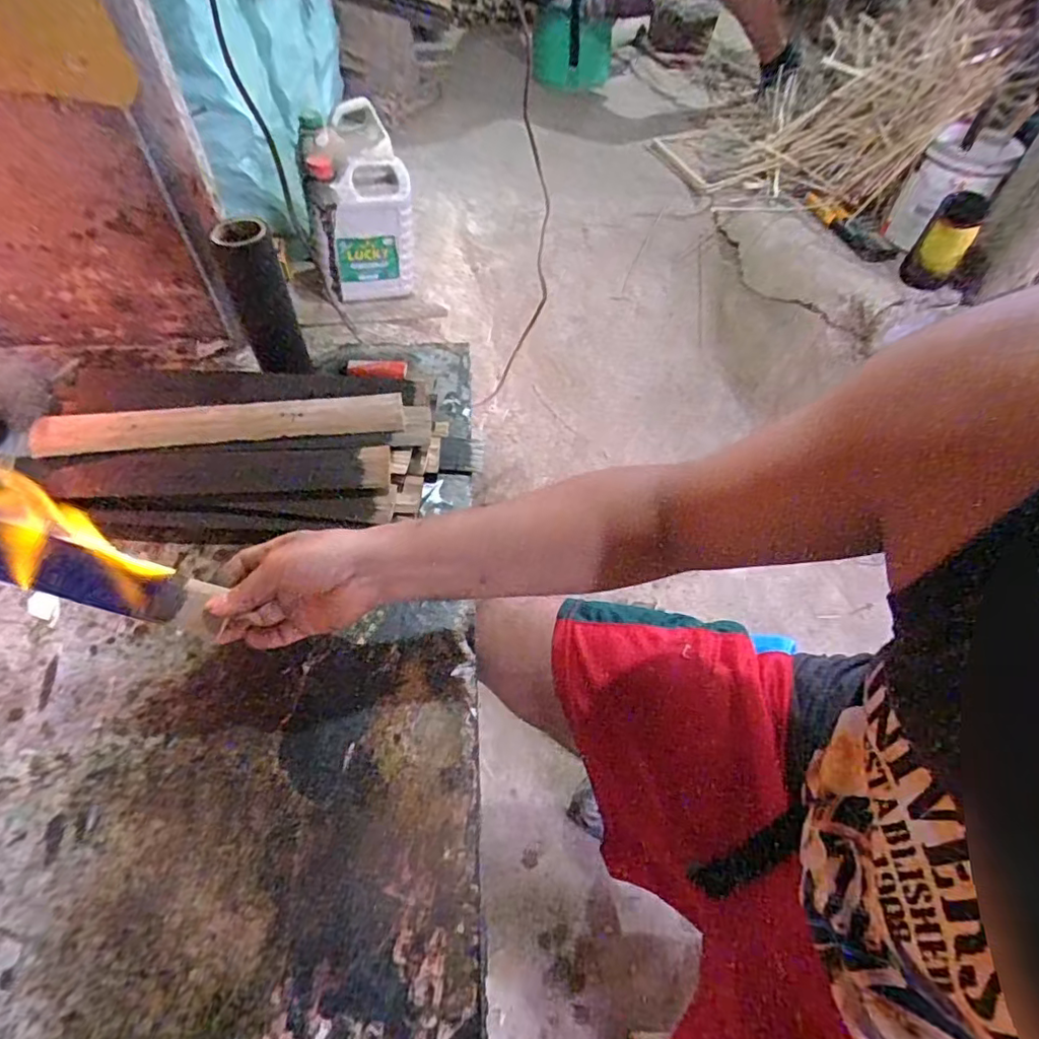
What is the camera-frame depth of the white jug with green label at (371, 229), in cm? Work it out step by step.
Opposite edges: (370, 160), (369, 301)
Actual span across the view ≈ 25.9 cm
Span in pixels = √((370 − 369)² + (301 − 160)²) = 141 px
Focal length ≈ 590 px
Depth = focal length × actual span / span in pixels = 590 × 25.9 / 141 = 108.4 cm
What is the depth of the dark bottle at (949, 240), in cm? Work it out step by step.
Opposite edges: (978, 192), (914, 288)
Actual span across the view ≈ 22.0 cm
Span in pixels = √((978 − 914)² + (288 − 192)²) = 115 px
Depth = focal length × actual span / span in pixels = 590 × 22.0 / 115 = 112.9 cm
